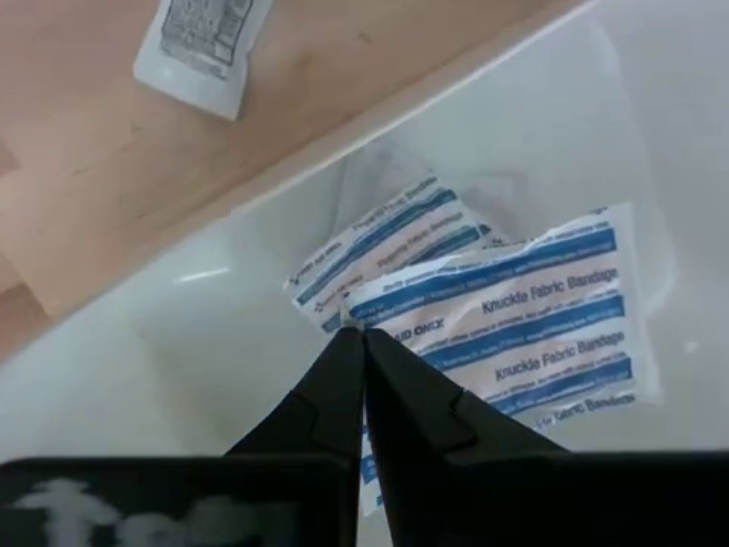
Operator: Say how far the surface at (x=501, y=72) is from the surface at (x=383, y=445). Report lengths in mm.
Robot: 124
Operator: What's the range from the camera to the surface at (x=501, y=192) in mm?
Robot: 171
Operator: Estimate the distance from the camera to the surface at (x=383, y=445). Report lengths in mm.
Robot: 89
Operator: what is distance of the surface at (x=501, y=72) to the camera
Report lengths in mm.
Robot: 159
Operator: Say how much deeper the surface at (x=691, y=186) sits than the surface at (x=149, y=110). Report lengths in mm.
Robot: 41
Operator: what is distance of the surface at (x=690, y=87) to the camera
Report lengths in mm.
Robot: 179
Operator: What depth would a depth sensor at the camera report for the surface at (x=79, y=40) in mm?
Robot: 132
Operator: Could you tell me how far apart the surface at (x=79, y=40) and the surface at (x=690, y=87) really are in mm?
Robot: 198
